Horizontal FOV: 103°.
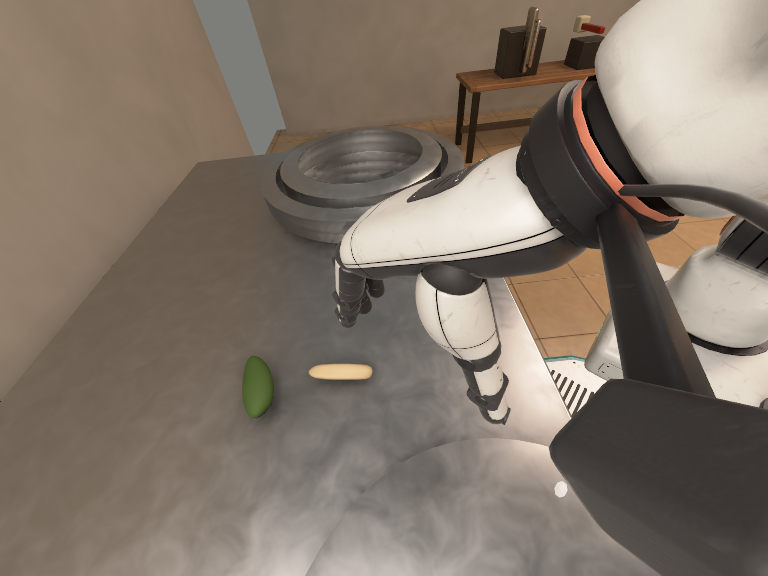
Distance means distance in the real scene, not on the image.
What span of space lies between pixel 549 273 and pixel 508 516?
1.69m

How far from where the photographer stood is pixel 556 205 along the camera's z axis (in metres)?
0.11

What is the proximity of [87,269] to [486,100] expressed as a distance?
404.0 centimetres

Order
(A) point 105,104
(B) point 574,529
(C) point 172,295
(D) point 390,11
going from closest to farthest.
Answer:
(B) point 574,529
(C) point 172,295
(A) point 105,104
(D) point 390,11

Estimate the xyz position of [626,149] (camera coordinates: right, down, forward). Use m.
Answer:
(0.071, -0.041, 0.090)

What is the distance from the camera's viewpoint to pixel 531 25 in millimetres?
2200

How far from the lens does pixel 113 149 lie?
1.09m

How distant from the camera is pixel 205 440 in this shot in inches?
20.09

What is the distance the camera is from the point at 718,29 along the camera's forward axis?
0.07 metres

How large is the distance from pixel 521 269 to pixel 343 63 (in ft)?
13.03

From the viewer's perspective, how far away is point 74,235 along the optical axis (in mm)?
918

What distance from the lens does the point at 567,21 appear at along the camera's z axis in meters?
3.13

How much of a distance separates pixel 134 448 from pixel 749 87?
73.8cm

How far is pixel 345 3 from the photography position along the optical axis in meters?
2.92

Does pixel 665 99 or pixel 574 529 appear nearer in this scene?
pixel 665 99

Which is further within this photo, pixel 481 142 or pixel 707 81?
pixel 481 142

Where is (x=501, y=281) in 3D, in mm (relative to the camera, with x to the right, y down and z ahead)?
(269, -15, 697)

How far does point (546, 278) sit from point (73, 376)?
1.98 m

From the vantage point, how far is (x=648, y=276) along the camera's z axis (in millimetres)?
63

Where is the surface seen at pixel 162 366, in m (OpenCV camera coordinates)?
(-0.451, 0.160, 0.620)

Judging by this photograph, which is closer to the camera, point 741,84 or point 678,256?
point 741,84

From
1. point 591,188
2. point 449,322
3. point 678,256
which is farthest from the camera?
point 678,256

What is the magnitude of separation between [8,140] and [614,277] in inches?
50.87
